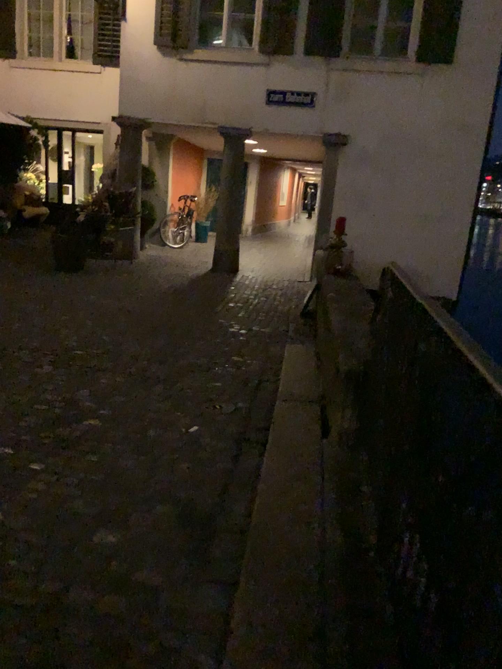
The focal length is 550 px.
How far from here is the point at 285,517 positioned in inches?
90.7

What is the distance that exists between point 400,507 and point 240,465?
1.16 metres

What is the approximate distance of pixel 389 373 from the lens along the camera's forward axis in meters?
2.36

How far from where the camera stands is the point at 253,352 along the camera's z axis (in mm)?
4930

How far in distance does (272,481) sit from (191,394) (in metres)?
1.33

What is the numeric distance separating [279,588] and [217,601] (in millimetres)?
219

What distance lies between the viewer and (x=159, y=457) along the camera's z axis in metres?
2.88

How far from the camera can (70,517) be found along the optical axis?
2246 mm

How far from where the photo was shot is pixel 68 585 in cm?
187

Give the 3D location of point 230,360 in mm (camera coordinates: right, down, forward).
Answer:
(-167, 281, 4637)

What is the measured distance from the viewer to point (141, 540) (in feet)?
7.07

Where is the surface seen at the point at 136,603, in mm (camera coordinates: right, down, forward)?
(-378, 917, 1832)

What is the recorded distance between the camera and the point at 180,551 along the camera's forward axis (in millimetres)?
2129

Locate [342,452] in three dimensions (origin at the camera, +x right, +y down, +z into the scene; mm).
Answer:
(493, 666, 2943)

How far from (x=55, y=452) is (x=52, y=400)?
0.68 metres

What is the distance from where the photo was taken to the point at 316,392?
385 cm
